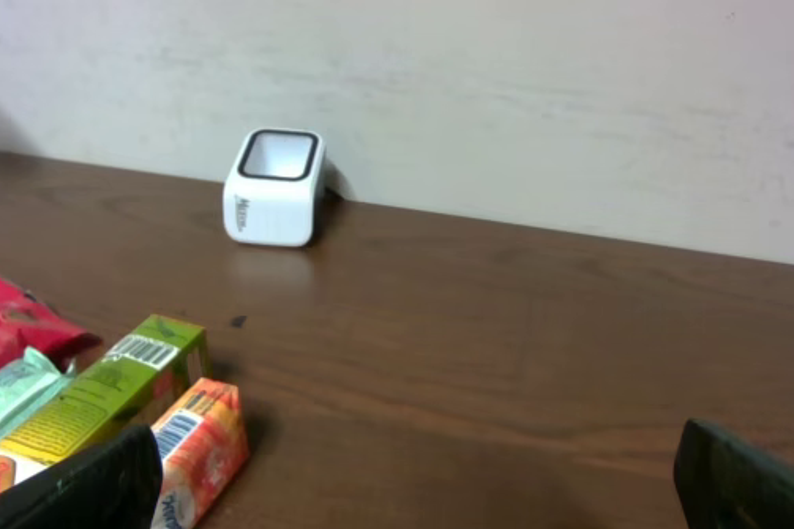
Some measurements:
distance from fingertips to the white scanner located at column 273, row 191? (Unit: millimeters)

I'd put it at 428 mm.

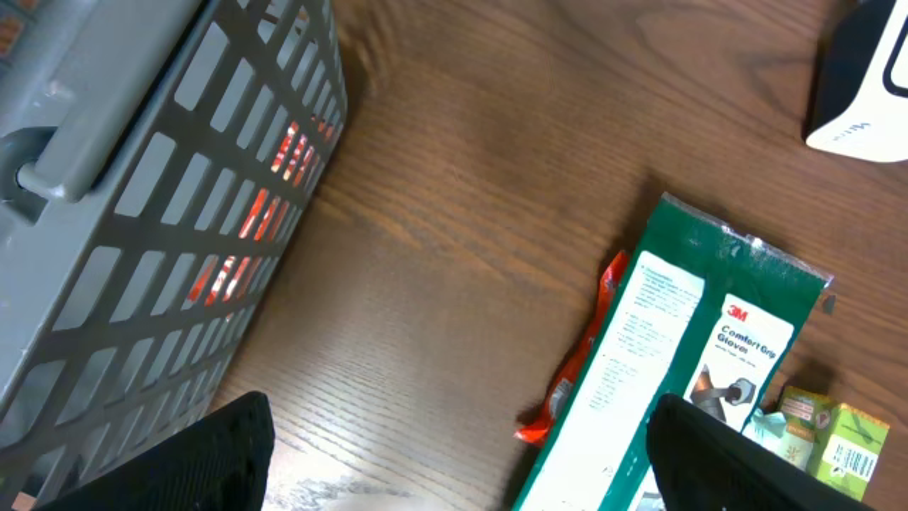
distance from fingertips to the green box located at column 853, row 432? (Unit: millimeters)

I'd put it at 369 mm.

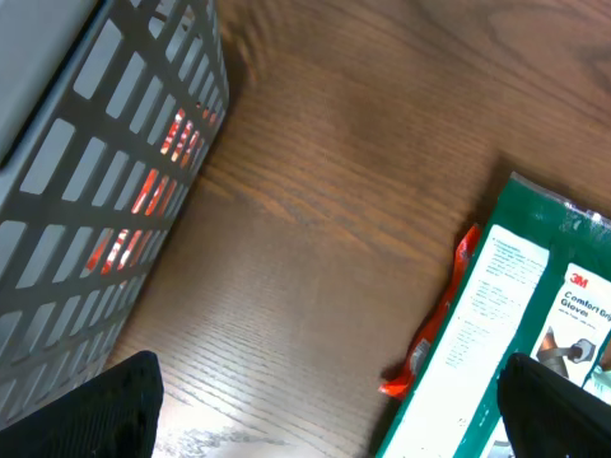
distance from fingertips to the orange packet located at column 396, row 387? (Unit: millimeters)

I'd put it at 291 mm.

